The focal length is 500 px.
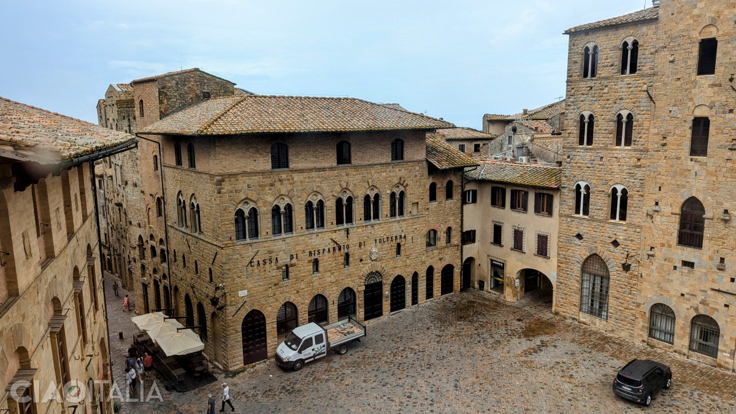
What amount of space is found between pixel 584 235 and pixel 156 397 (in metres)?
23.4

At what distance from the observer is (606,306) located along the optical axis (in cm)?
2784

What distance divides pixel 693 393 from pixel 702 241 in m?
6.90

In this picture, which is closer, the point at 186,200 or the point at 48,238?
the point at 48,238

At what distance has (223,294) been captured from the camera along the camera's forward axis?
79.3ft

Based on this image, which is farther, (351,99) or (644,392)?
(351,99)

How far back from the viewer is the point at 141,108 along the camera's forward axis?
31125 millimetres

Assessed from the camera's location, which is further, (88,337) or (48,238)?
(88,337)

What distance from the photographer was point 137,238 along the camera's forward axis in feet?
111

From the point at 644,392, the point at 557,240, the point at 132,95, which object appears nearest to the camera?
the point at 644,392

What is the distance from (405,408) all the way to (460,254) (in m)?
14.6

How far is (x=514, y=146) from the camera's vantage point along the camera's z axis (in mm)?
45094

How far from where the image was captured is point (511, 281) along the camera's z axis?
32781 mm

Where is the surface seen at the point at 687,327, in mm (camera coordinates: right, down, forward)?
(15545, 5842, 24453)

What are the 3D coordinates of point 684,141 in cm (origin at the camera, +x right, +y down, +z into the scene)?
(1493, -310, 2377)

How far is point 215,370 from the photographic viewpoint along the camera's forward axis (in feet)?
82.8

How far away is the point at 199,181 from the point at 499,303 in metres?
20.1

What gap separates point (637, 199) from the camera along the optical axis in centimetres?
2566

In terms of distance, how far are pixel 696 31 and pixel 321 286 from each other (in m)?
21.8

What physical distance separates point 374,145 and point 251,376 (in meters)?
13.7

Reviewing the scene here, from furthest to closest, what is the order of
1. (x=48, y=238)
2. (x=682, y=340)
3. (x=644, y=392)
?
1. (x=682, y=340)
2. (x=644, y=392)
3. (x=48, y=238)

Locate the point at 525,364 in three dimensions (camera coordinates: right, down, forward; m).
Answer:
(7.71, 7.72, 24.66)

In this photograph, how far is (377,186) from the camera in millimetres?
29000
